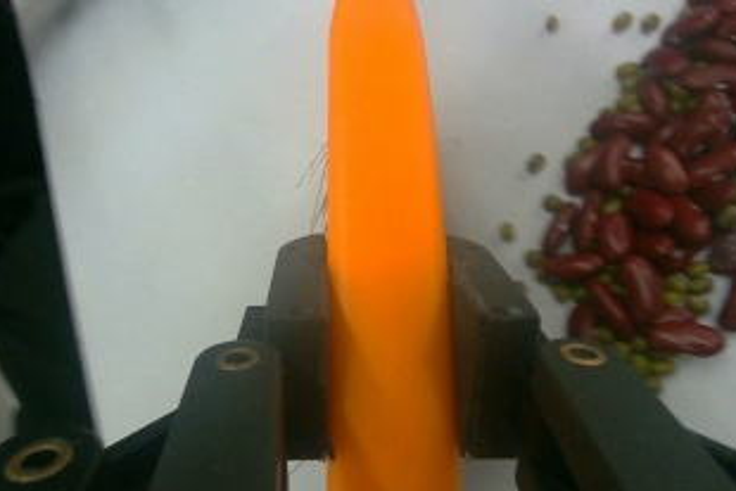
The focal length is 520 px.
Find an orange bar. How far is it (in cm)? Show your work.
Position in the image: (392, 409)
Edge pixels: (331, 281), (447, 281)
Size in the image = 447 - 331 = 116 px
Real size ≈ 2.0 cm
Distance from the camera = focal length · real size / size in the image = 520 · 2.0 / 116 = 9.0 cm
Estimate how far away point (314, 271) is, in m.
0.094
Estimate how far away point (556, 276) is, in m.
0.137
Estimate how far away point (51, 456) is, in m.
0.060
